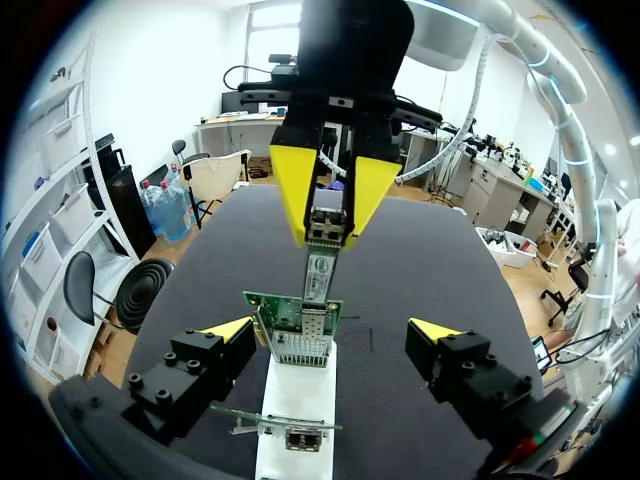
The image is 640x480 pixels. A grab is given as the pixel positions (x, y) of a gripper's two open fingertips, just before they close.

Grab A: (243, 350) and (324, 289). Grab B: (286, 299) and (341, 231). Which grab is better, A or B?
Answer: B

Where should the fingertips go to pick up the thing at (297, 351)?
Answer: [[256, 235], [370, 276]]

